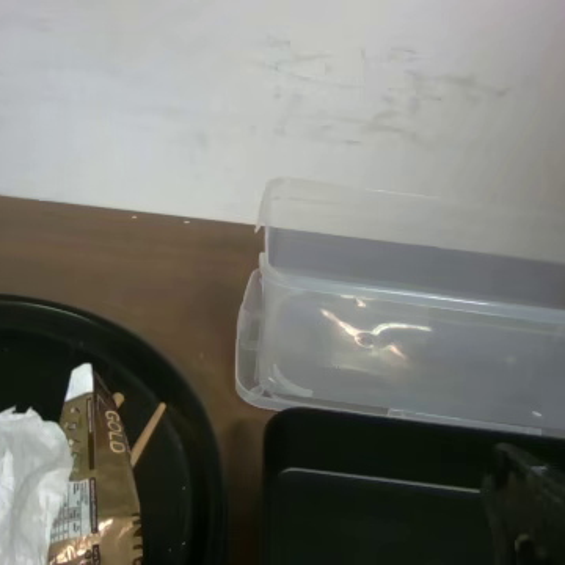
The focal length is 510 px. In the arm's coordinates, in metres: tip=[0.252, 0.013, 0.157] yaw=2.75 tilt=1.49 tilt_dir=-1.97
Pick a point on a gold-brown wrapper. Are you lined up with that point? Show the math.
Gold-brown wrapper: pixel (94, 526)
Where the gripper would land if lowered vertically: below the image
Error right in the image ≈ -0.050 m
Error up in the image ≈ 0.074 m
Image right, in the arm's axes = (cos(yaw), sin(yaw)) = (cos(2.75), sin(2.75)) = (-0.924, 0.382)
Image up, in the arm's axes = (-sin(yaw), cos(yaw)) = (-0.382, -0.924)
Move = error right × image right + error up × image up = -0.050 × (-0.924, 0.382) + 0.074 × (-0.382, -0.924) = (0.018, -0.087) m
Goal = tip + move = (0.252, 0.013) + (0.018, -0.087) = (0.270, -0.074) m
Length of the move = √(0.018² + (-0.087)²) = 0.089 m
Lined up (within 0.02 m)? 0.089 ≥ 0.02, so no
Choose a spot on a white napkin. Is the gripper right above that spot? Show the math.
White napkin: pixel (25, 440)
Where the gripper would land if lowered vertically: below the image
Error right in the image ≈ -0.084 m
Error up in the image ≈ 0.093 m
Image right, in the arm's axes = (cos(yaw), sin(yaw)) = (cos(2.75), sin(2.75)) = (-0.924, 0.382)
Image up, in the arm's axes = (-sin(yaw), cos(yaw)) = (-0.382, -0.924)
Move = error right × image right + error up × image up = -0.084 × (-0.924, 0.382) + 0.093 × (-0.382, -0.924) = (0.042, -0.118) m
Goal = tip + move = (0.252, 0.013) + (0.042, -0.118) = (0.294, -0.105) m
Length of the move = √(0.042² + (-0.118)²) = 0.125 m
Lined up (within 0.02 m)? 0.125 ≥ 0.02, so no
